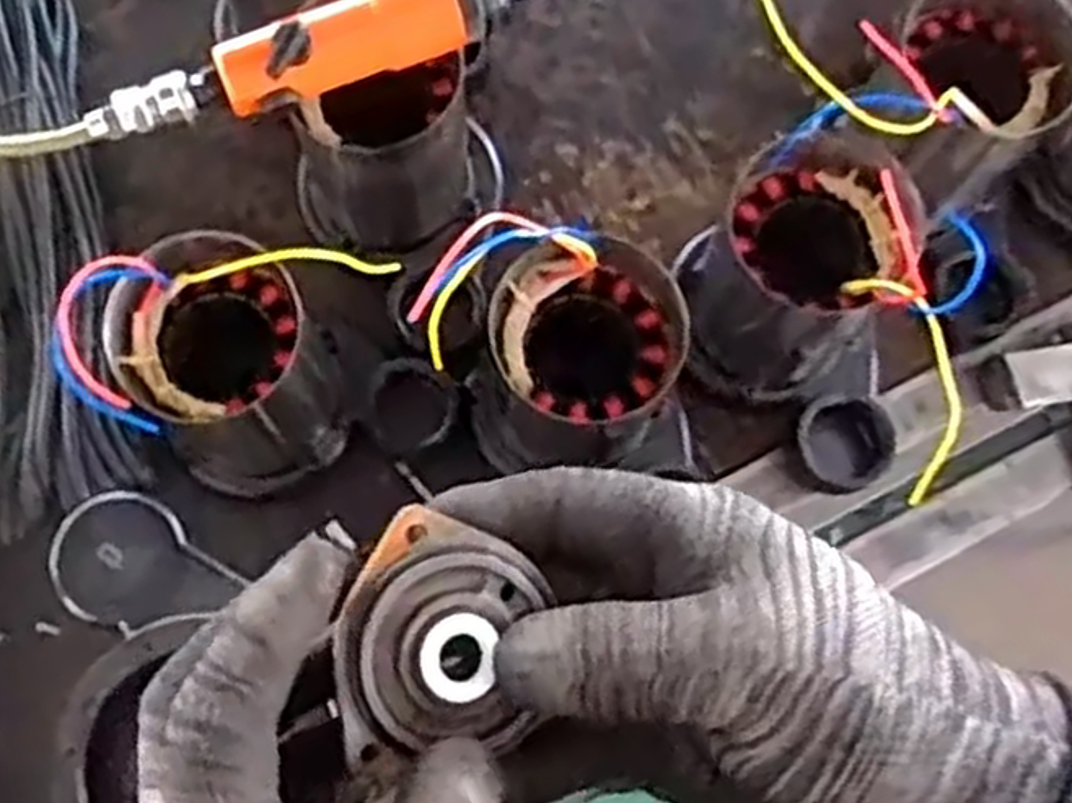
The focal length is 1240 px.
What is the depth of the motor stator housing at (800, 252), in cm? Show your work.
Opposite edges: (885, 152), (703, 389)
Real size ≈ 15.8 cm
Apparent size = sqrt((885 - 703)^2 + (389 - 152)^2) = 299 px
Distance from the camera = focal length * real size / apparent size = 1240 * 15.8 / 299 = 65.5 cm
